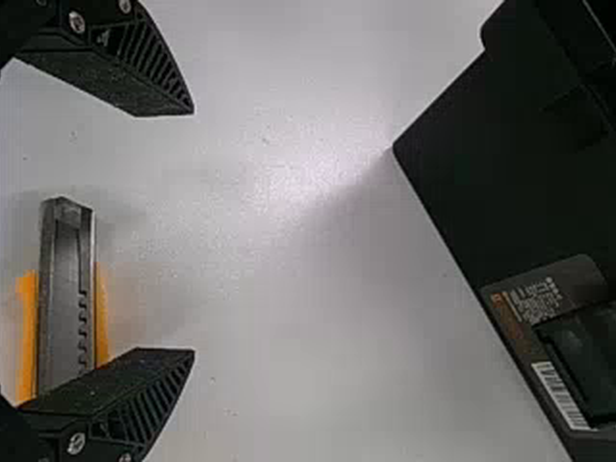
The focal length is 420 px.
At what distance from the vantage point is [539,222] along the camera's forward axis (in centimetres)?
21.2

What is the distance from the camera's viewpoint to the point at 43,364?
0.173 metres

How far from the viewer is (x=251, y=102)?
0.847 feet

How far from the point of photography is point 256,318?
0.214m

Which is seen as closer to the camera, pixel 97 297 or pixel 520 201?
pixel 97 297

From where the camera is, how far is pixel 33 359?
174 mm

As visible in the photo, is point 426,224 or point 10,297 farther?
point 426,224

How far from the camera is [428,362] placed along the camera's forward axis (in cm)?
24.5

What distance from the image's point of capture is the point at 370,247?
25.6 cm

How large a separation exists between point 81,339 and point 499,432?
236 millimetres

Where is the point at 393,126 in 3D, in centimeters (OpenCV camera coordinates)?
(6.3, -7.7, 30.1)

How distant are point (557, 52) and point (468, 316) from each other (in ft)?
0.548

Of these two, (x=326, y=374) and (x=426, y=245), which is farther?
(x=426, y=245)

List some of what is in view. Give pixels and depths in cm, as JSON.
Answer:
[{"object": "desk", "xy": [295, 376], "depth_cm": 21.2}, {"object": "cutter", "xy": [66, 287], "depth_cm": 18.4}]

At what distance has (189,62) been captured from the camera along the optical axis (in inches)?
9.84

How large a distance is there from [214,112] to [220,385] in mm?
149

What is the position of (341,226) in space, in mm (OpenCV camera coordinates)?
(21, -3, 254)
